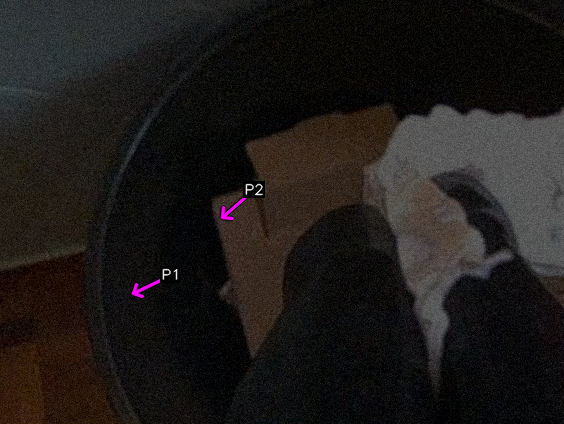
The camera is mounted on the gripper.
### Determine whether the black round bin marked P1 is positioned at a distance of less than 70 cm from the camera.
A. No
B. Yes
B

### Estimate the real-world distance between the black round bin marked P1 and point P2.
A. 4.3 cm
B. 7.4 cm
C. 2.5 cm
B

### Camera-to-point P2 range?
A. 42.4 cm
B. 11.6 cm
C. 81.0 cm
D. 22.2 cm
A

